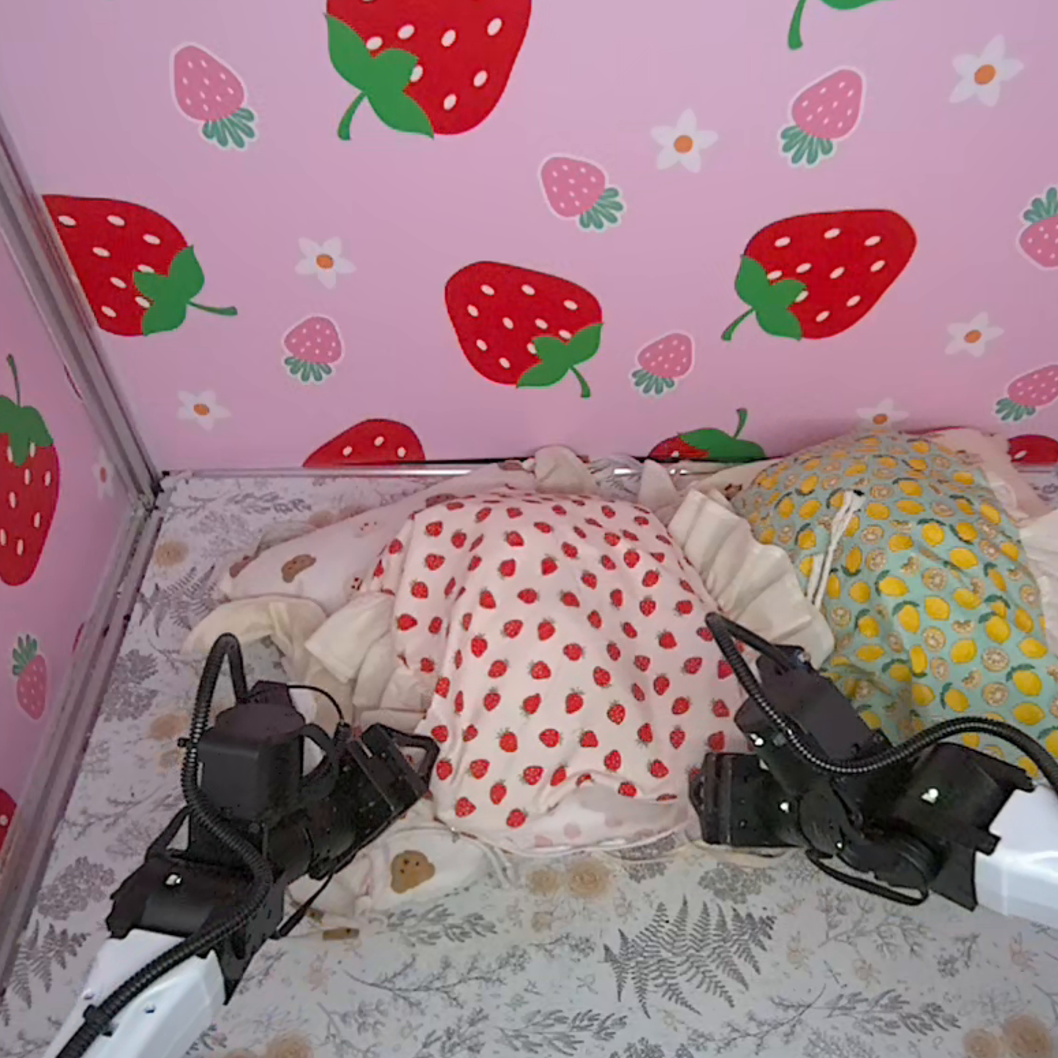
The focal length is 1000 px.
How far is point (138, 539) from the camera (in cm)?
124.3
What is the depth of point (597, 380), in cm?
119.9
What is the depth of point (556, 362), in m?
1.17
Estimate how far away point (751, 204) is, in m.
1.01
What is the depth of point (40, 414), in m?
1.05
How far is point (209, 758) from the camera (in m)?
0.62
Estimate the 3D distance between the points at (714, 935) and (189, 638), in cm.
59.6
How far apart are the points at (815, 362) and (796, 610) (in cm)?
39.7
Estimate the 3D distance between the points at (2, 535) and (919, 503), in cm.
87.4
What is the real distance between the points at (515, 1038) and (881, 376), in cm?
83.0
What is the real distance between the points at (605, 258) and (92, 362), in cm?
57.7
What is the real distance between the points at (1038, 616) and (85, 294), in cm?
100.8
